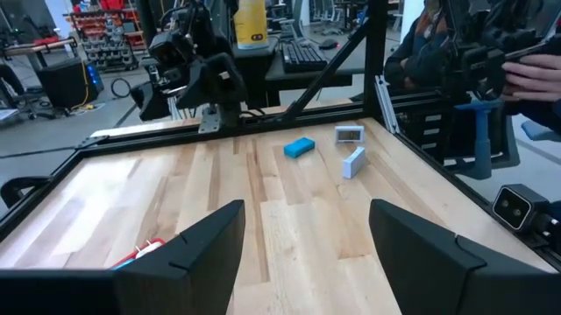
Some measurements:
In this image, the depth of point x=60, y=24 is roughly 4.266 meters.
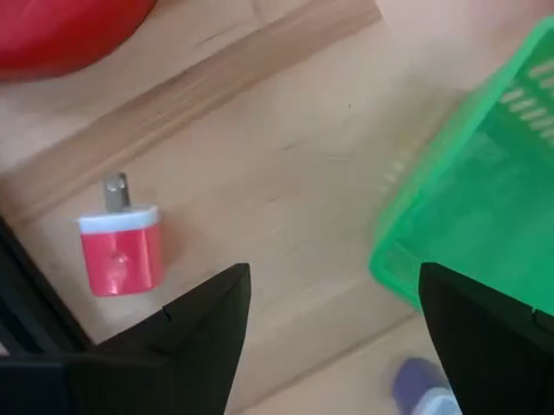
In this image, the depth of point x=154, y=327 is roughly 0.068 meters.
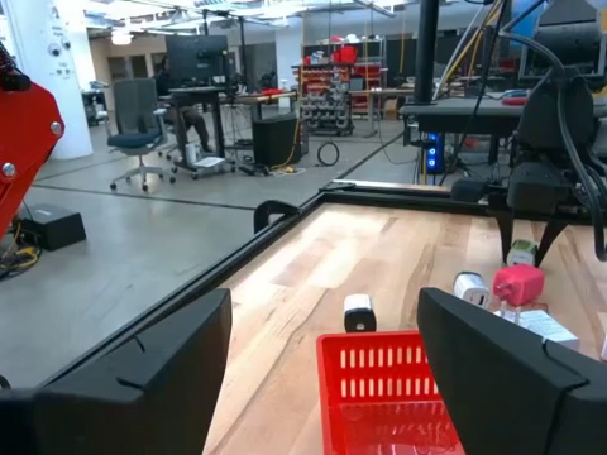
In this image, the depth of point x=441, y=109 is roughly 1.073 meters.
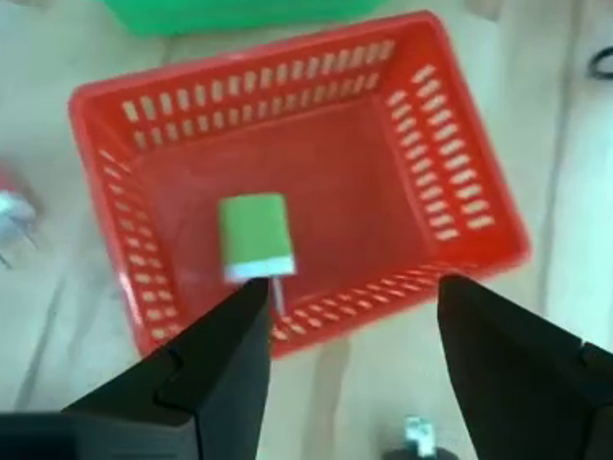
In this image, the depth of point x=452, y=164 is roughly 0.232 meters.
